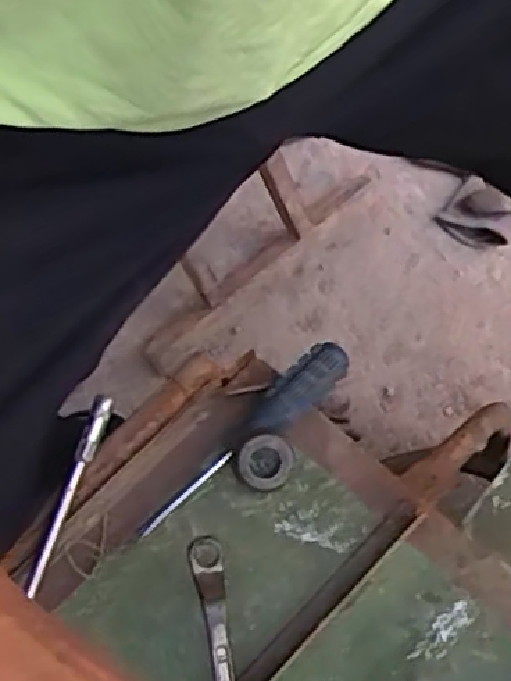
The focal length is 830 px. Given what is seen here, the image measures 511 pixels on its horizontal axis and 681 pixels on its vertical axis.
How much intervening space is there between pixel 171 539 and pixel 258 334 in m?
0.353

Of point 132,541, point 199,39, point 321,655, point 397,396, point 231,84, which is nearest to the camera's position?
point 199,39

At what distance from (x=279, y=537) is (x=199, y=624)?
0.248 feet

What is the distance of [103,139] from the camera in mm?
475

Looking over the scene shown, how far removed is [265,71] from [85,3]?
75 mm

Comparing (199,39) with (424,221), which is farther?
(424,221)

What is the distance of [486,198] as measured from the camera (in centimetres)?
90.1

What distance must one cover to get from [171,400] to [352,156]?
19.11 inches

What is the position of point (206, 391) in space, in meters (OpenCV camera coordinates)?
(-0.033, 0.034, 0.554)

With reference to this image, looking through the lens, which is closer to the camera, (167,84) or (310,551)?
(167,84)

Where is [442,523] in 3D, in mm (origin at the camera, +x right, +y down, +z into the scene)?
(116, 114, 508)

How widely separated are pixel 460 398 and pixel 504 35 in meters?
0.445

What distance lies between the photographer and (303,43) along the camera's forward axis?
38.1cm

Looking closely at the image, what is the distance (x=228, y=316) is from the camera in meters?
0.858

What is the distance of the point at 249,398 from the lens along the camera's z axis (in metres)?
0.553

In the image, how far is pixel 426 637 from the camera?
1.575 ft

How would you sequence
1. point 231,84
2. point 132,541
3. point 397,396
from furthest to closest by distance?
point 397,396 > point 132,541 > point 231,84

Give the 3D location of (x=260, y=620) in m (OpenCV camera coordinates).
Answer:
(0.003, 0.175, 0.502)

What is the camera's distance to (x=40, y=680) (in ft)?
0.864

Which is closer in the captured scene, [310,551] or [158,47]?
[158,47]

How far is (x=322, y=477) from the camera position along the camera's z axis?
0.537 meters

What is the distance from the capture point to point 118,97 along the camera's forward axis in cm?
33.3

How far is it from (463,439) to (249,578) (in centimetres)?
17.5
